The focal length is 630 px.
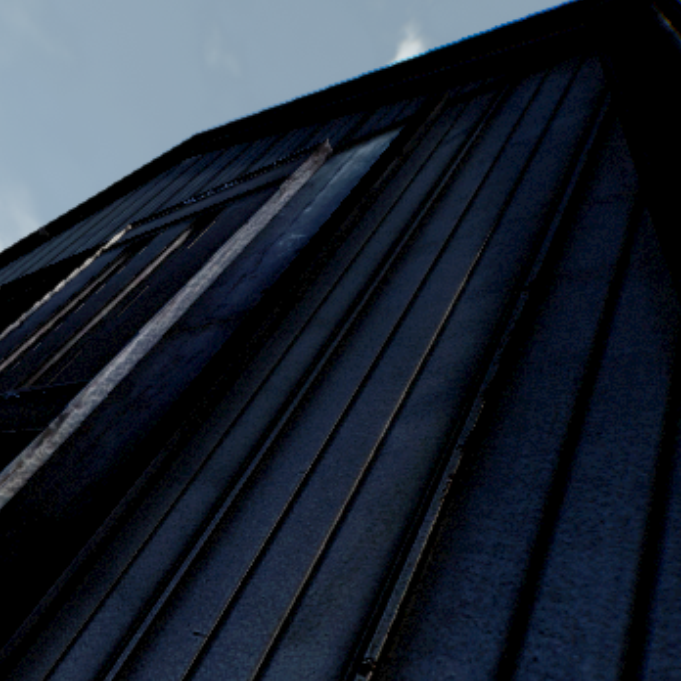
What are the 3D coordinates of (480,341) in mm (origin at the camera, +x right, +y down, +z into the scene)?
(791, 29, 3924)

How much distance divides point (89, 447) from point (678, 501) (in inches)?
165

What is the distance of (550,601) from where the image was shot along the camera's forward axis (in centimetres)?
229

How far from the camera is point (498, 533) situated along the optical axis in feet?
8.67

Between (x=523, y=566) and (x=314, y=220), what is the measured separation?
18.1 feet

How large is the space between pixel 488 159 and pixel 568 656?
5192 mm

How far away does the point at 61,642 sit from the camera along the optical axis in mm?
3062

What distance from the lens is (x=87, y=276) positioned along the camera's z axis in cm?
1021

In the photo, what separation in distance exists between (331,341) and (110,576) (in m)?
2.30

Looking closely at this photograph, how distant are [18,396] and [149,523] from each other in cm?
374

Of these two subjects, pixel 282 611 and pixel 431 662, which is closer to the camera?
pixel 431 662

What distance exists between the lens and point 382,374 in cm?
406

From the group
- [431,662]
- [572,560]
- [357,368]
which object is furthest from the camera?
[357,368]

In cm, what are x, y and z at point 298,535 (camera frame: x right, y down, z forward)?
(-21, 99, 309)

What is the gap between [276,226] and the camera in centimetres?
792

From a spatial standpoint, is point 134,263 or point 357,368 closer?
point 357,368

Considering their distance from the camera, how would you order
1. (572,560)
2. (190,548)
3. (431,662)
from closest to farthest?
1. (431,662)
2. (572,560)
3. (190,548)

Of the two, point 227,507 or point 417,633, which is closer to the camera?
point 417,633

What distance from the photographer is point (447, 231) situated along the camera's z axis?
5.50 m

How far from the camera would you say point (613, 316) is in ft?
11.8

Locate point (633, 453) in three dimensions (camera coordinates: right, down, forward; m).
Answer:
(1.16, 0.48, 2.75)

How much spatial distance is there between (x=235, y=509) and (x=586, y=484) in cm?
180

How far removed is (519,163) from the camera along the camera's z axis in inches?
238
